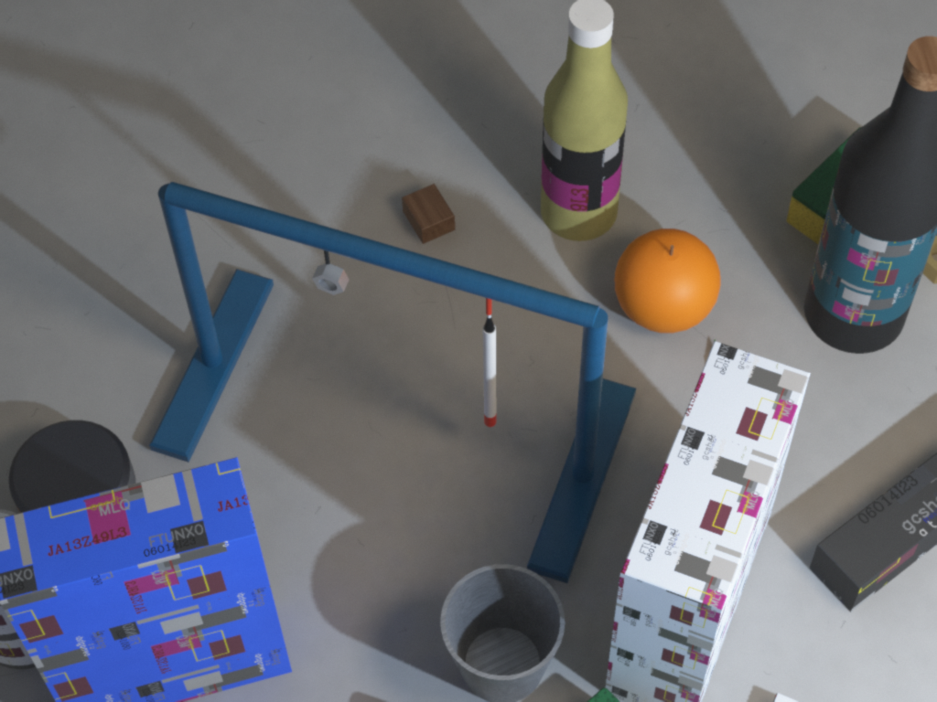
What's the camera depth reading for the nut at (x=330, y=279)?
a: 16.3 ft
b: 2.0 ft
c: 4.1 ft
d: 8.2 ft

c

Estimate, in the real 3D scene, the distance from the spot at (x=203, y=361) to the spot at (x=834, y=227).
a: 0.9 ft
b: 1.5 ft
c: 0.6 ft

b

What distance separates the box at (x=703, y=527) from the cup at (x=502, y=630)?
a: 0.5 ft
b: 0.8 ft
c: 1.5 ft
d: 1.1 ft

b

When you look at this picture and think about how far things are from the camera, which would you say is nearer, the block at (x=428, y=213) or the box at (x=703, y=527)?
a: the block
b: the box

b

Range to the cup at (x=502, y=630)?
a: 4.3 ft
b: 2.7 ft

a

